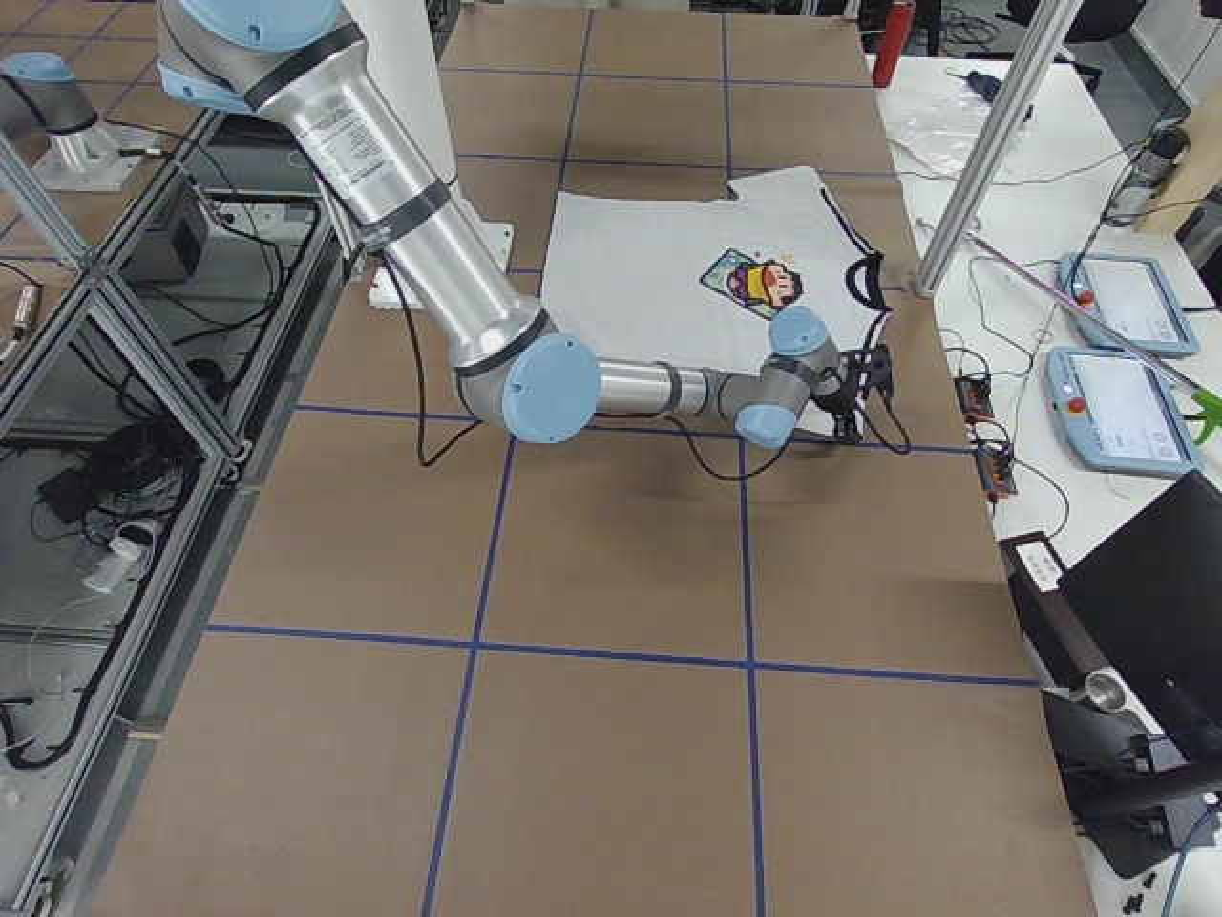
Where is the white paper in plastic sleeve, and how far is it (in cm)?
(944, 125), 197.6 cm
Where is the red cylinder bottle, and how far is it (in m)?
(898, 29), 1.987 m
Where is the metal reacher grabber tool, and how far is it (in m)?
(1093, 318), 1.489 m
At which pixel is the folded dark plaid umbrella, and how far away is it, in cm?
(976, 81), 208.5 cm
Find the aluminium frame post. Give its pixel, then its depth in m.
(1045, 33), 1.018 m
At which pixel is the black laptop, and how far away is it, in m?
(1133, 625), 0.909 m
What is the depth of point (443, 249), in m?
0.66
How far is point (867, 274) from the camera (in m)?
1.48
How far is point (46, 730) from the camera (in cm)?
164.1
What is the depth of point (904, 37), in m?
1.99
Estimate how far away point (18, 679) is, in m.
1.71
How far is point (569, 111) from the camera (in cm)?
183.5
